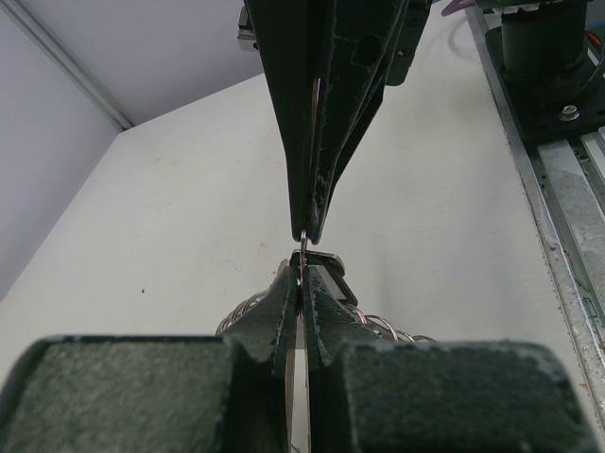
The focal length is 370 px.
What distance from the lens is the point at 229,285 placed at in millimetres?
360

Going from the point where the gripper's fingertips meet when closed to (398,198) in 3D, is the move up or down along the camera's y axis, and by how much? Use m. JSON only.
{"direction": "up", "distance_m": 0.046}

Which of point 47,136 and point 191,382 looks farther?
point 47,136

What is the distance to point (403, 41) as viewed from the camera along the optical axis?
147 mm

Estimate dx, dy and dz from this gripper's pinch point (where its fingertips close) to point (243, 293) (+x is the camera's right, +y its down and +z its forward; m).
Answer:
(-0.055, 0.041, 0.195)

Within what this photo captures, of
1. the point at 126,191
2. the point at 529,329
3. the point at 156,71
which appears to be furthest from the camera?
the point at 156,71

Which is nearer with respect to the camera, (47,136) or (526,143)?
(526,143)

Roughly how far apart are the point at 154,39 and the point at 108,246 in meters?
0.420

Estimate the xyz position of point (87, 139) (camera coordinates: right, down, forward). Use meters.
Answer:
(-0.443, -0.187, 0.754)

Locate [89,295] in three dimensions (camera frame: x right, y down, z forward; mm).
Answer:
(-266, 82, 458)

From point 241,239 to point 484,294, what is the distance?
241 millimetres

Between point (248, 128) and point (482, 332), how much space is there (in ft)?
1.395

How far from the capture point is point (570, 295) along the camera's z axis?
0.226 meters

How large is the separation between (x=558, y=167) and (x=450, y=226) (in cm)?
9.5

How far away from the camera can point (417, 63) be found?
0.455m

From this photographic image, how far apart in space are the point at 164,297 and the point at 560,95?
41.7 cm

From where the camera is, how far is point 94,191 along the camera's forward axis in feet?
2.187

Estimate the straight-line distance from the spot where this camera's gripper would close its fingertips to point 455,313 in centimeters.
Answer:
14.7

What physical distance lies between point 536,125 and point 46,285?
62.3cm

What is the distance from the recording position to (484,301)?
24.4 cm

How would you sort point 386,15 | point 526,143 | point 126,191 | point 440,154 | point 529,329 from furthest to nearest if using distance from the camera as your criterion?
point 126,191
point 440,154
point 526,143
point 529,329
point 386,15

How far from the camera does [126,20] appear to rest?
2.189 ft

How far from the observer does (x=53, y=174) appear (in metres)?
0.677

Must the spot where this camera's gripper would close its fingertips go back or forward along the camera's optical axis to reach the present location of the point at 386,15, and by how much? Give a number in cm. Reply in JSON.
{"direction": "back", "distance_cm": 5.1}

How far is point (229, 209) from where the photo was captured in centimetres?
43.9

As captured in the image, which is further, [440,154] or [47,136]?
[47,136]

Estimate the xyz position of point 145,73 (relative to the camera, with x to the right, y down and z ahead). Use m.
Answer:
(-0.320, -0.319, 0.745)
